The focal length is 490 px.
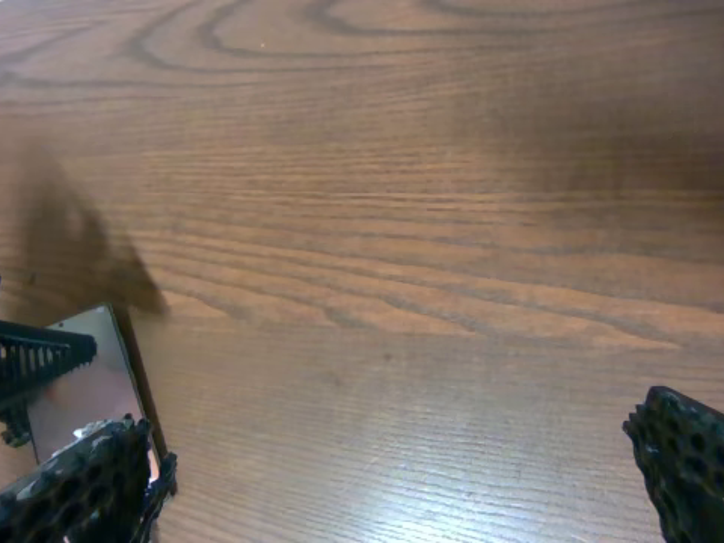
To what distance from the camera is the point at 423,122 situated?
33.5cm

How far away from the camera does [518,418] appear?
27.6cm

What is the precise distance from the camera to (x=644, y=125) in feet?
0.920

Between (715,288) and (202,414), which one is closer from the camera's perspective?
(715,288)

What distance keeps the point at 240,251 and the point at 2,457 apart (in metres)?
0.284

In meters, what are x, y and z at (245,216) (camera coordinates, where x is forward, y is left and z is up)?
(0.377, 0.089, 0.042)

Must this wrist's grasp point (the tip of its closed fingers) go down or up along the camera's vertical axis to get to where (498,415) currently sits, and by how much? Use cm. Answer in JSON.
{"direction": "down", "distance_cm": 4.9}

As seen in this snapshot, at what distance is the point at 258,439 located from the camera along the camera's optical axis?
0.335m

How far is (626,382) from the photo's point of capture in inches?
10.18

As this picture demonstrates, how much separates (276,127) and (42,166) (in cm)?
26.5

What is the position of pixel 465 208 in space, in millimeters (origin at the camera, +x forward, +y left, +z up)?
(312, -66, 40)

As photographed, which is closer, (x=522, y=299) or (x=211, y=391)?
(x=522, y=299)

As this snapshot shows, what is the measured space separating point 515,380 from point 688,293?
0.339 ft

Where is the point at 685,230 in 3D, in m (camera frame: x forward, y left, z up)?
(0.262, -0.177, 0.023)

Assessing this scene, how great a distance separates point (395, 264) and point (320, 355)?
0.079 metres

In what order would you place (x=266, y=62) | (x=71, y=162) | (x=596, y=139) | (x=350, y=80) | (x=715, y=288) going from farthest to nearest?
1. (x=71, y=162)
2. (x=266, y=62)
3. (x=350, y=80)
4. (x=596, y=139)
5. (x=715, y=288)

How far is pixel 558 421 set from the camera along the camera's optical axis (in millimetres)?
268

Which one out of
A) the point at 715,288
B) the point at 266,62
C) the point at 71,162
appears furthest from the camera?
the point at 71,162

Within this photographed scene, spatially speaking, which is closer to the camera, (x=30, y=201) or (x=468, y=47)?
(x=468, y=47)

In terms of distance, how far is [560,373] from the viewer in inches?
10.71

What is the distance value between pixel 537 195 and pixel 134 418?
0.330 metres

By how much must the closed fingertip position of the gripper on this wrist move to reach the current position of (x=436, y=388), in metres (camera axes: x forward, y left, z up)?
(0.202, -0.043, -0.037)

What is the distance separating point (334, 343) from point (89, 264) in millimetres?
248

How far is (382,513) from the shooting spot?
294mm

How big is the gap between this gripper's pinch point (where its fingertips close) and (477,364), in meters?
0.207

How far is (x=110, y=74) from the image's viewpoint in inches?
18.55

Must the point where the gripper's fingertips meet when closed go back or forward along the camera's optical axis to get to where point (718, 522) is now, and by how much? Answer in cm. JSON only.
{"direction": "back", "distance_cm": 1.8}
